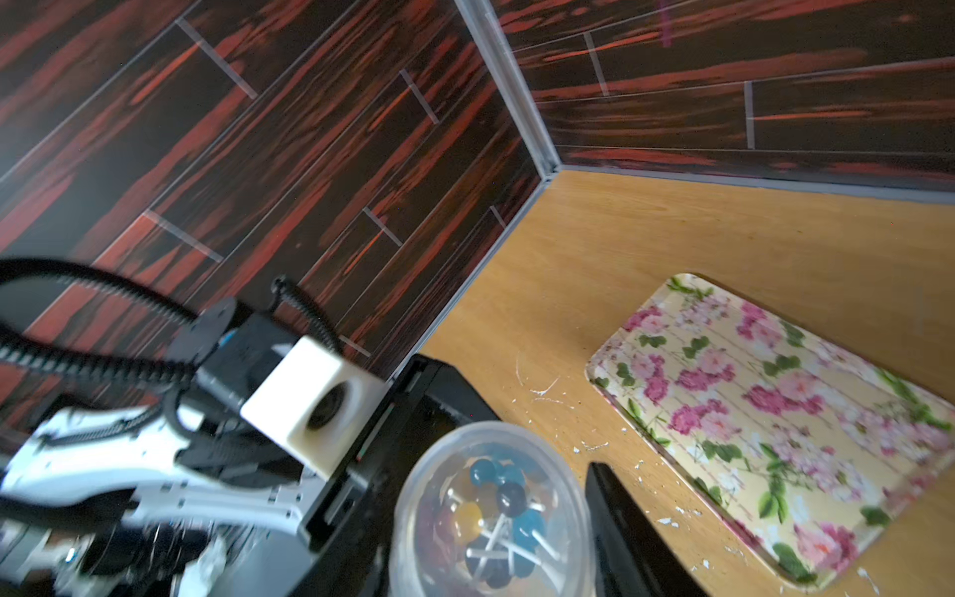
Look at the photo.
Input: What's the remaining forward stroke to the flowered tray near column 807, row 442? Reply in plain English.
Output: 18.2 centimeters.
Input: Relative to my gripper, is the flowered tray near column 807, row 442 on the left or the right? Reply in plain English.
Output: Right, I think.
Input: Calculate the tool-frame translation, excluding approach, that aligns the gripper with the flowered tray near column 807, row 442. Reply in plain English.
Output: It's 32.8 centimeters right and 18.9 centimeters down in the gripper's frame.
